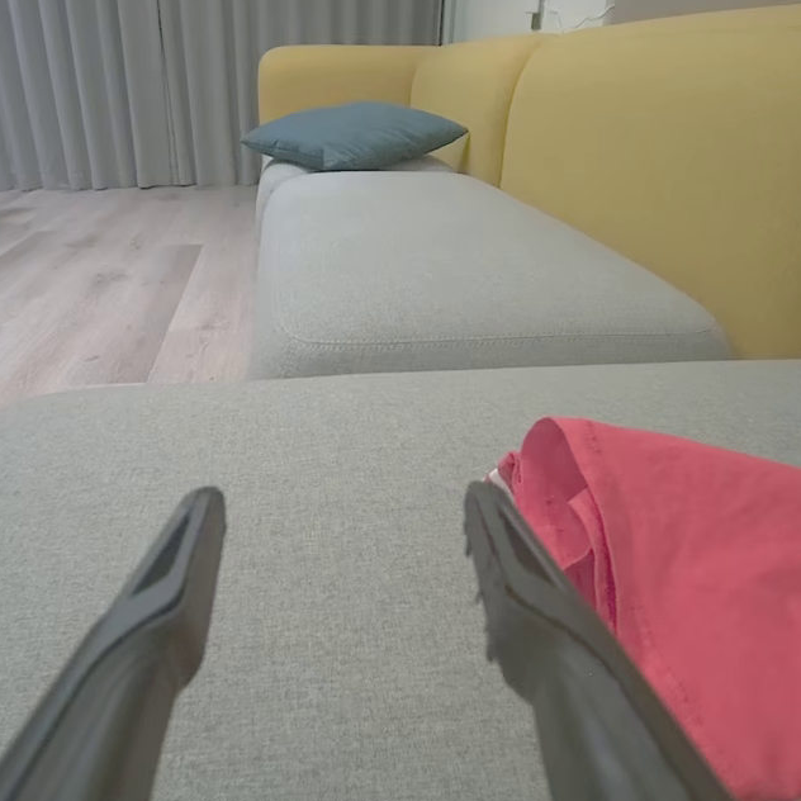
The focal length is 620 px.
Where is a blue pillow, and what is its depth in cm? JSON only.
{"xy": [354, 134], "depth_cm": 162.2}
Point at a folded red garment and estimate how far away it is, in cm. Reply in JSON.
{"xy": [797, 627], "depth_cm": 22.0}
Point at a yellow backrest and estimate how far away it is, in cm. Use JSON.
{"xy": [797, 157], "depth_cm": 66.2}
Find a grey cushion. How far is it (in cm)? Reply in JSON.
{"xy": [316, 437], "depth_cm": 41.0}
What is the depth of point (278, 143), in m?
1.717
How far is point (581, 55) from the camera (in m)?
1.190
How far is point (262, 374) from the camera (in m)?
0.727
